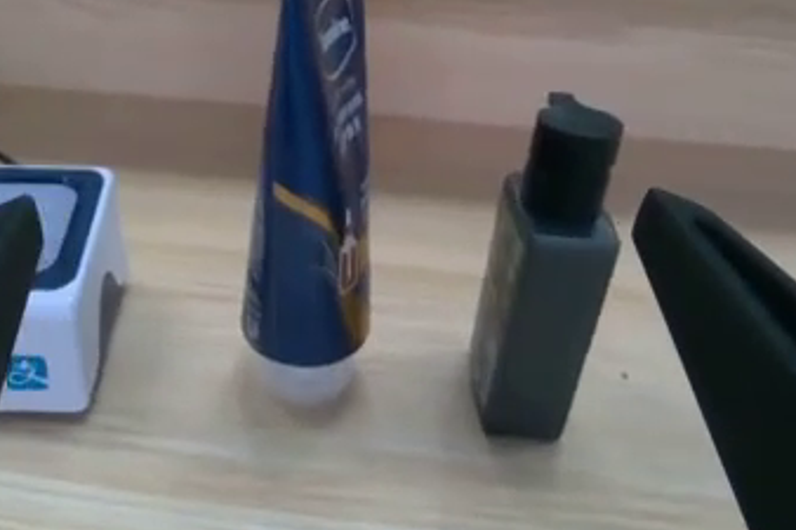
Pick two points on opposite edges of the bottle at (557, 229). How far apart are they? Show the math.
Actual span ≈ 14.2 cm
Edge pixels: (516, 437), (582, 104)
Apparent span = √((582 − 516)² + (437 − 104)²) = 339 px
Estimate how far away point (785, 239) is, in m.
0.487
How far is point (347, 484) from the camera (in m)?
0.314
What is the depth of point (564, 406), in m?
0.319
